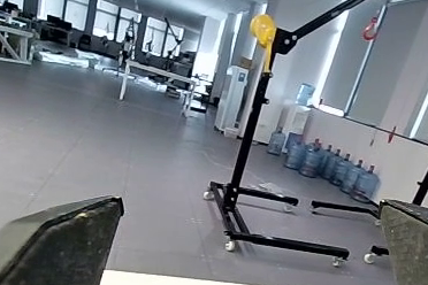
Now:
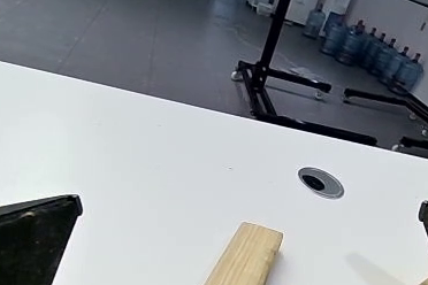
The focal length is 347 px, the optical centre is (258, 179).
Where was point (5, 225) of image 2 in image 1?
on the gripper
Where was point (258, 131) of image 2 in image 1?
out of view
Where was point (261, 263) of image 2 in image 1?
out of view
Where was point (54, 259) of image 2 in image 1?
on the gripper
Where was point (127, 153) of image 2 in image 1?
out of view
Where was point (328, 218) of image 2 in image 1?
out of view
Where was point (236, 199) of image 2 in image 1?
out of view
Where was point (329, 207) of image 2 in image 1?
out of view
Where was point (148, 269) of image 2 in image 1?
out of view
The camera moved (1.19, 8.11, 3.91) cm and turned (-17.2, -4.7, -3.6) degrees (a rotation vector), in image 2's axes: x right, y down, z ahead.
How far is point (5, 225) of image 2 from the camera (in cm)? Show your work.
Match in image 1: it moves with the camera, so can't triangulate
Depth by eye ≈ 6.9 cm
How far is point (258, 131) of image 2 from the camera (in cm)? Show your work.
Match in image 1: out of view, so can't triangulate
Depth by eye ≈ 47.2 cm
